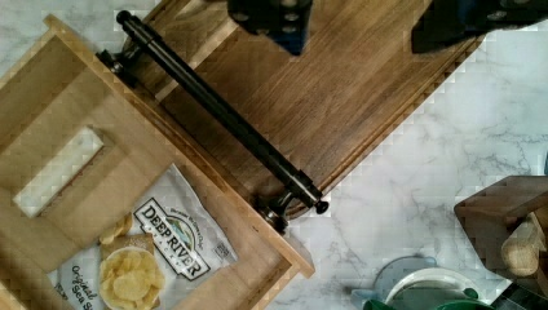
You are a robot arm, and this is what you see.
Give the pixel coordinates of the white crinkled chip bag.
(159, 248)
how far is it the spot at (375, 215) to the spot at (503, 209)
Around 141 mm, point to point.
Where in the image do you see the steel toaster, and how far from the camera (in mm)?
I can't see the steel toaster here.
